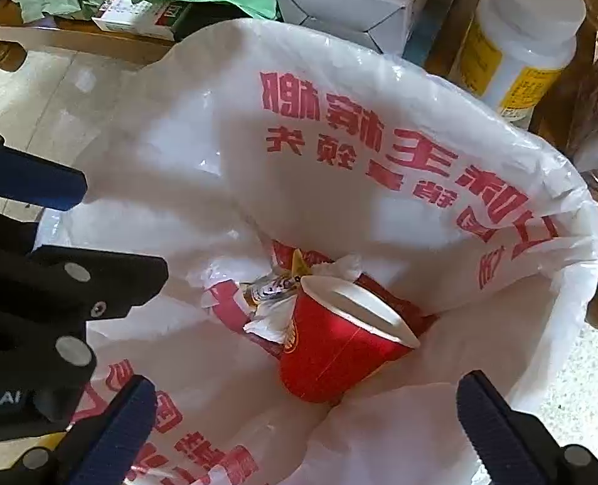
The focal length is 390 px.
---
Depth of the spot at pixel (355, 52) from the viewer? 15.0 cm
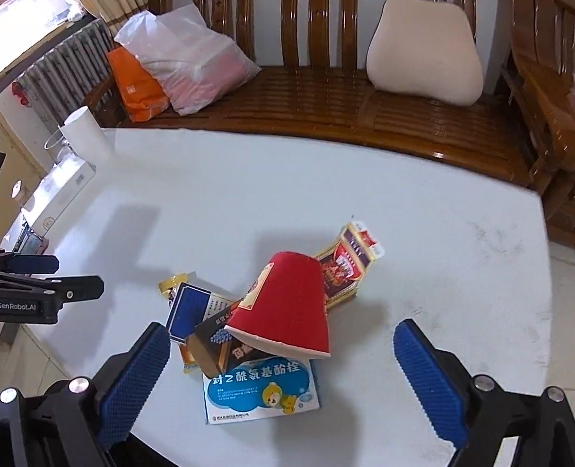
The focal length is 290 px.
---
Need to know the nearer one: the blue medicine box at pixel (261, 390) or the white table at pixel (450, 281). the blue medicine box
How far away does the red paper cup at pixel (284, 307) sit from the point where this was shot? 23.0 cm
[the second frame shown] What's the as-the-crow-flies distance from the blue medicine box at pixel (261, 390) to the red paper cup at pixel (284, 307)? 8.5 cm
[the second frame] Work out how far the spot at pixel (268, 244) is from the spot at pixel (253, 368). 15.1 cm
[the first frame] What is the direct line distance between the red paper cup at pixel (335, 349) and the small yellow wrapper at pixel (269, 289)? 9.5 cm
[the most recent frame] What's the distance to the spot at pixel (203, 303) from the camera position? 27.3 cm
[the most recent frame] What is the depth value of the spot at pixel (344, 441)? 21.5 cm
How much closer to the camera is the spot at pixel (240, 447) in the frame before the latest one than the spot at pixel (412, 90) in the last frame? 64.0 cm
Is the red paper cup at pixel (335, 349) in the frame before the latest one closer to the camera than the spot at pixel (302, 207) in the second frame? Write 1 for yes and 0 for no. 1
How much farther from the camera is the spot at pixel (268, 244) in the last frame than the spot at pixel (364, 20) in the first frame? 19.8 cm
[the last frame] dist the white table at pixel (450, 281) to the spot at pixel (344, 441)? 20.1 cm
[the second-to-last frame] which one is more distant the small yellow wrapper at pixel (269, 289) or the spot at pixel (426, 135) the small yellow wrapper at pixel (269, 289)
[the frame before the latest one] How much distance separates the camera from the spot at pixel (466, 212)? 20.7 cm
